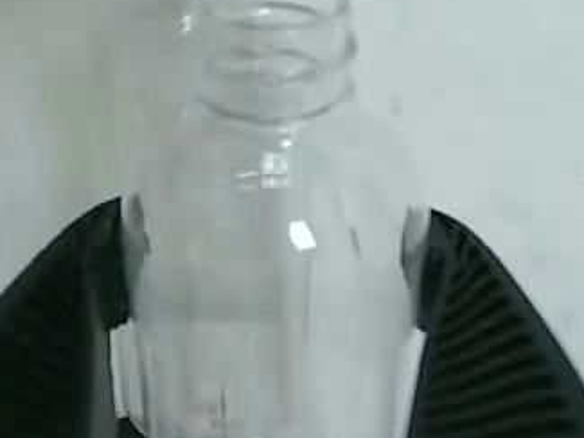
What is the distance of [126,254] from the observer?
128 millimetres

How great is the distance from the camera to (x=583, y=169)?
0.578ft

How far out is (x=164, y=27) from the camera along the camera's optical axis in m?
0.164

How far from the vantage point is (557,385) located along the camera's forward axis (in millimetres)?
97

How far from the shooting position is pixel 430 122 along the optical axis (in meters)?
0.172

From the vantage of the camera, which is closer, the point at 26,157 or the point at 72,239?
the point at 72,239

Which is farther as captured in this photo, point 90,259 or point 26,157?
point 26,157

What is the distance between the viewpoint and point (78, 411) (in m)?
0.094

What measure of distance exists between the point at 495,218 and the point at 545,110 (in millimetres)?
27

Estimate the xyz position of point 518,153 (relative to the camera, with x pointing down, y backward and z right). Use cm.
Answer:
(-1.4, -17.5, 4.9)

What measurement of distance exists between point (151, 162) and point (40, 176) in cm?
2.6

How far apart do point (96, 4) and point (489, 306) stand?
100 mm

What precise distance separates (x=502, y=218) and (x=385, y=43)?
49 millimetres

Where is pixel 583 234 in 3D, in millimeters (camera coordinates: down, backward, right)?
(3, -184, 65)

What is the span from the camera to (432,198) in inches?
7.11

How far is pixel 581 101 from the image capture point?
168 millimetres
